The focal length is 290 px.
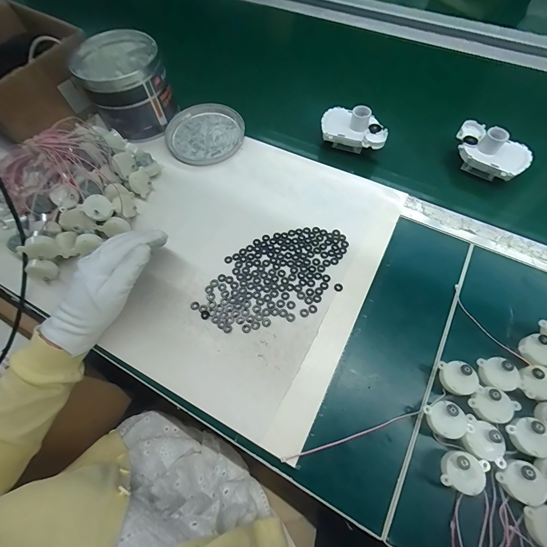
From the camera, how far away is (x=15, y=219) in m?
0.388

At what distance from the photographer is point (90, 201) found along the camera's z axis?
367 mm

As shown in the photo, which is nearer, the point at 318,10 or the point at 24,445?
the point at 24,445

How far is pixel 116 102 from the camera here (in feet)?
1.392

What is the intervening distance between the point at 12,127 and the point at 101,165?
0.220m

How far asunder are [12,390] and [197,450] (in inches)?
9.74

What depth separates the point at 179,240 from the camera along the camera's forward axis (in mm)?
399

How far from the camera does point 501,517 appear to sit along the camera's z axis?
0.832 ft

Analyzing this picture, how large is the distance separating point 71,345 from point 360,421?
0.317 m

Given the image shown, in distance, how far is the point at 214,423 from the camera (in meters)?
0.303

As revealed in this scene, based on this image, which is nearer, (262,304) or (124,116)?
(262,304)

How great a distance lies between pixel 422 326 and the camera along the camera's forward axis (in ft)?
1.108

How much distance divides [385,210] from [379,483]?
1.076 ft

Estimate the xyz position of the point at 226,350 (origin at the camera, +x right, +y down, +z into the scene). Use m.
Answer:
(-0.054, 0.089, 0.331)

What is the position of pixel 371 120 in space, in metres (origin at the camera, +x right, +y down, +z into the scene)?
(0.150, -0.234, 0.439)

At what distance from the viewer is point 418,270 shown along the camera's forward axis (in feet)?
1.207

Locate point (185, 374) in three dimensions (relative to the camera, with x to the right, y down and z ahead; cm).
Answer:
(-9.8, 11.2, 32.0)

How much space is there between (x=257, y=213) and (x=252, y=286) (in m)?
0.115

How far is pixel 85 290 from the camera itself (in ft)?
0.986

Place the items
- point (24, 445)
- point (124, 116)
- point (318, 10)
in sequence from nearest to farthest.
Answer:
point (24, 445), point (124, 116), point (318, 10)

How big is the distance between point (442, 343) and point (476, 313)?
0.061 meters

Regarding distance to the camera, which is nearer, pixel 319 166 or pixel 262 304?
pixel 262 304

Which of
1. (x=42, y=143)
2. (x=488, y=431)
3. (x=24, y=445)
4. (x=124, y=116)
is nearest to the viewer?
(x=488, y=431)
